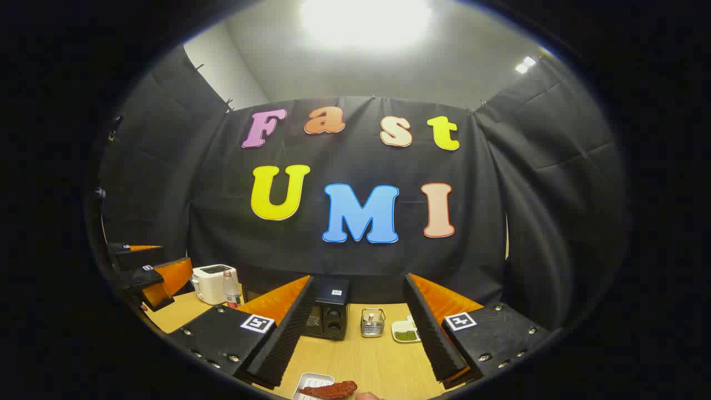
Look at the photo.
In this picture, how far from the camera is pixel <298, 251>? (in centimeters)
75.7 centimeters.
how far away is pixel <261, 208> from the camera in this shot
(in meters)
0.800 meters.
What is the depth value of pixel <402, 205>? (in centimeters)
77.6 centimeters.
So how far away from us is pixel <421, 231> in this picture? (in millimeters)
746 millimeters.
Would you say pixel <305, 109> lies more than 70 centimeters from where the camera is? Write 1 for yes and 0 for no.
1
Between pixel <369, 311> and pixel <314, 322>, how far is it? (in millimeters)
188 millimeters.
